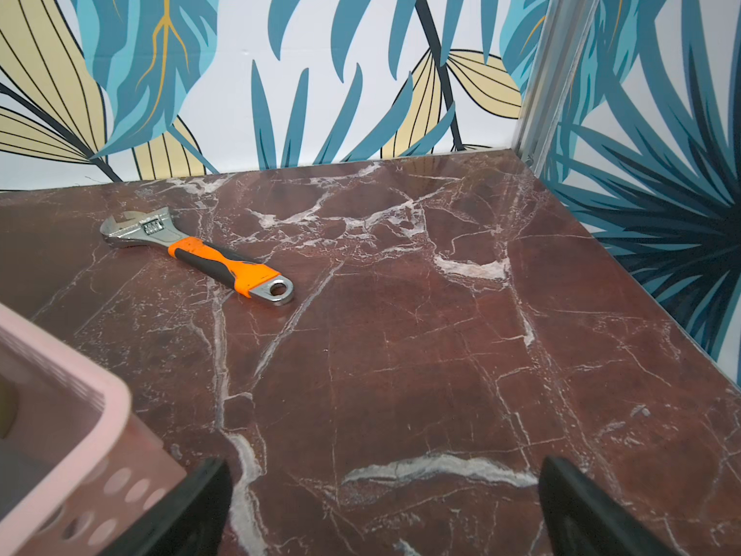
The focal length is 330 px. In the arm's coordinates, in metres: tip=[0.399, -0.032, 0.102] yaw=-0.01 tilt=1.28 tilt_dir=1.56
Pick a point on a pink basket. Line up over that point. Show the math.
Pink basket: at (63, 438)
Spot straight below the gripper: (382, 545)
Error right in the picture ≈ -0.178 m
Error up in the picture ≈ 0.041 m
Picture right, in the arm's axes = (cos(yaw), sin(yaw)) = (cos(-0.01), sin(-0.01)) = (1.000, -0.010)
Picture up, in the arm's axes = (-sin(yaw), cos(yaw)) = (0.010, 1.000)
Move = error right * picture right + error up * picture up = -0.178 * (1.000, -0.010) + 0.041 * (0.010, 1.000) = (-0.178, 0.043) m
Target = tip + move = (0.399, -0.032) + (-0.178, 0.043) = (0.221, 0.011) m
Distance to move = sqrt((-0.178)^2 + 0.043^2) = 0.183 m
Lined up before moving (within 0.02 m)? 0.183 >= 0.02, so no
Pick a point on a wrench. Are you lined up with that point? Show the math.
Wrench: at (238, 272)
Spot straight below the gripper: (382, 545)
Error right in the picture ≈ -0.114 m
Error up in the picture ≈ 0.156 m
Picture right, in the arm's axes = (cos(yaw), sin(yaw)) = (cos(-0.01), sin(-0.01)) = (1.000, -0.010)
Picture up, in the arm's axes = (-sin(yaw), cos(yaw)) = (0.010, 1.000)
Move = error right * picture right + error up * picture up = -0.114 * (1.000, -0.010) + 0.156 * (0.010, 1.000) = (-0.112, 0.157) m
Target = tip + move = (0.399, -0.032) + (-0.112, 0.157) = (0.287, 0.125) m
Distance to move = sqrt((-0.112)^2 + 0.157^2) = 0.193 m
Lined up (within 0.02 m)? 0.193 >= 0.02, so no
